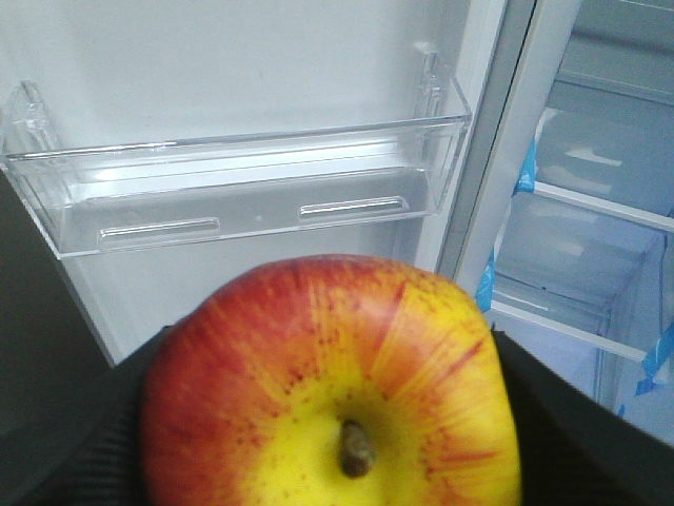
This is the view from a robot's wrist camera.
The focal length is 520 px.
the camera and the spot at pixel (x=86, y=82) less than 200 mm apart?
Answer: No
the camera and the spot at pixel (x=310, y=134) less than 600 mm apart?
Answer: Yes
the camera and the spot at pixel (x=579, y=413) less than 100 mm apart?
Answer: Yes
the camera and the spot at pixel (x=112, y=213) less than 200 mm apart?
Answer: No
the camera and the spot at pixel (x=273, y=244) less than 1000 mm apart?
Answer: Yes
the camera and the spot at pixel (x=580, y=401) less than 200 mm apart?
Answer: Yes
